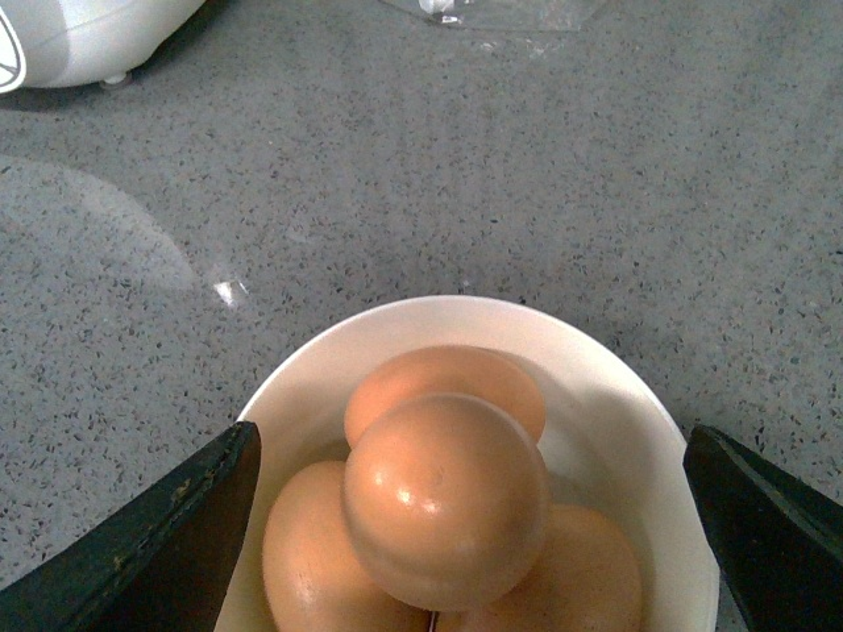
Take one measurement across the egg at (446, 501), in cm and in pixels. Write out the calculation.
Real span ≈ 3.9 cm
Opposite edges: (343, 501), (548, 501)
Apparent span = 548 - 343 = 205 px
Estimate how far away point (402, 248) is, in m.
0.22
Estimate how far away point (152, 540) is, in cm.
6.7
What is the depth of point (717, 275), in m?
0.21
